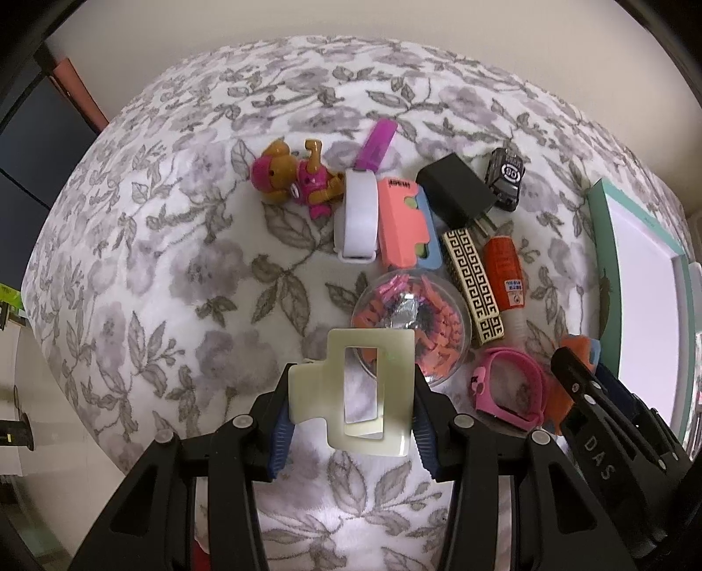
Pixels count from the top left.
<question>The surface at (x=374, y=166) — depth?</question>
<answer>19.6 centimetres.</answer>
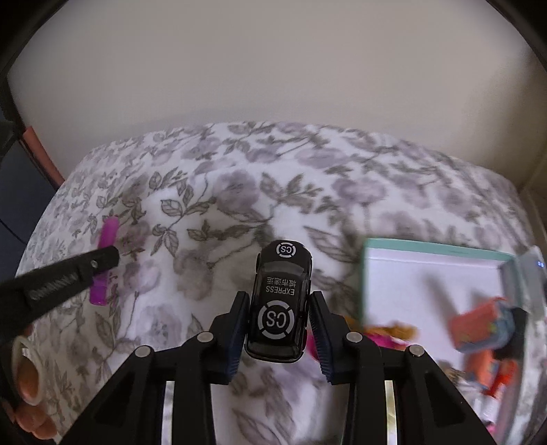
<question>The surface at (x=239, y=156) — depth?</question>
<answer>31.3 centimetres.</answer>
